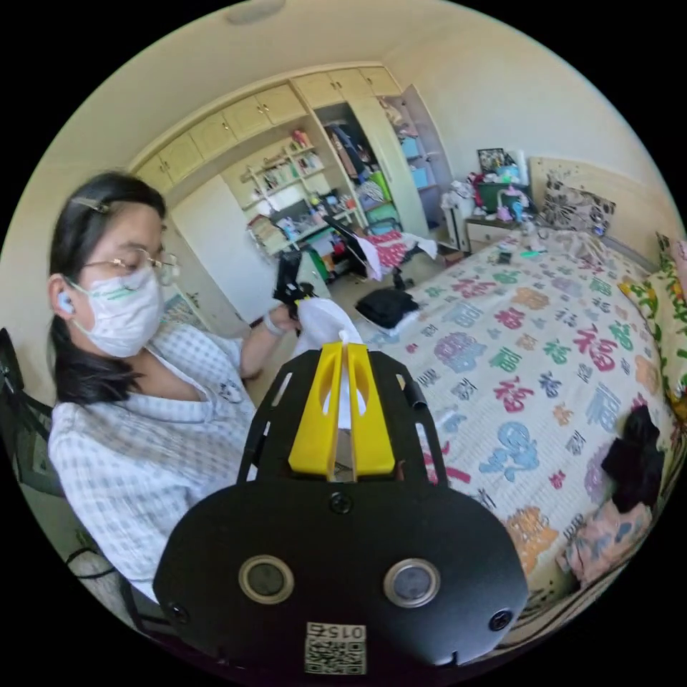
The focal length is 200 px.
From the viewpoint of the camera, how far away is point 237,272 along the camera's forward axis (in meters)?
2.411

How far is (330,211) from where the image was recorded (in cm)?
210.0

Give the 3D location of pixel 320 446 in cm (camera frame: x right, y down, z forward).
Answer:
(-0.7, 3.3, 6.5)

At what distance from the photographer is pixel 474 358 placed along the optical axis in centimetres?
44.8

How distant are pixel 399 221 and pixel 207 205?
2460mm

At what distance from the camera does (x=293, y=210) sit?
210.8 centimetres

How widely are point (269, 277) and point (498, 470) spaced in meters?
2.930

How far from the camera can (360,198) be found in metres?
1.977

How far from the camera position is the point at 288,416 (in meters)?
0.074

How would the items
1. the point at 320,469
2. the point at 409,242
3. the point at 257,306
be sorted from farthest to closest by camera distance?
the point at 257,306, the point at 409,242, the point at 320,469

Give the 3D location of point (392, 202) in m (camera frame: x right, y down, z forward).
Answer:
(0.636, -1.803, 2.035)

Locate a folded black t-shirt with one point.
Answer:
[387, 305]

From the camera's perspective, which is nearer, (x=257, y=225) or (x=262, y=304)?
(x=257, y=225)

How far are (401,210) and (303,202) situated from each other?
3.968ft

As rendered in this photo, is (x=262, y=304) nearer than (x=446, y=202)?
No

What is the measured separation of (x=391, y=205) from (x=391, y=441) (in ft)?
9.157

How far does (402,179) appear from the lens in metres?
1.860

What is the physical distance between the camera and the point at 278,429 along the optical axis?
0.228 feet
